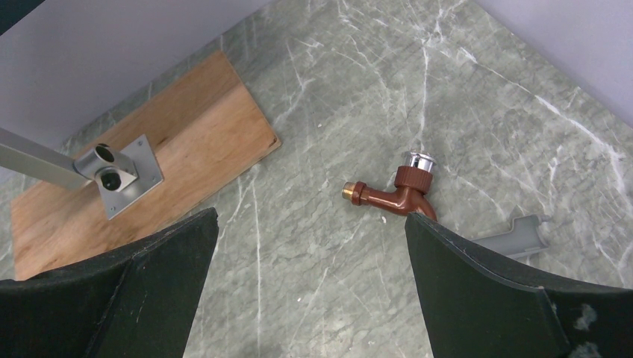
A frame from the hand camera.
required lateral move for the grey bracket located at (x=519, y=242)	right
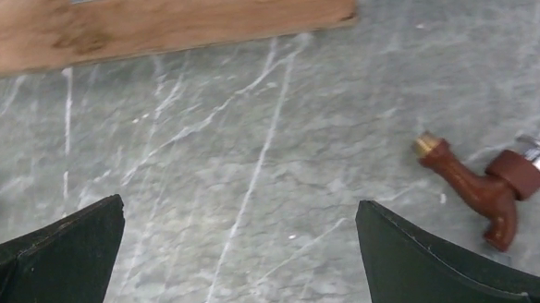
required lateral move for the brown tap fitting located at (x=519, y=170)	right
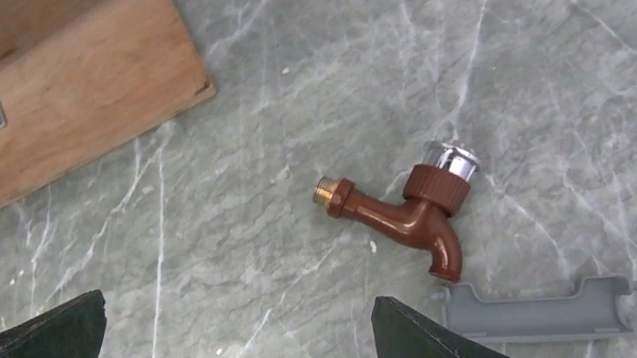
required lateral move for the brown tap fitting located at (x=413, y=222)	right
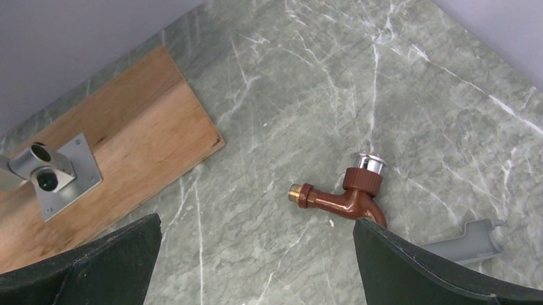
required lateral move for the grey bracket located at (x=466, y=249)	right
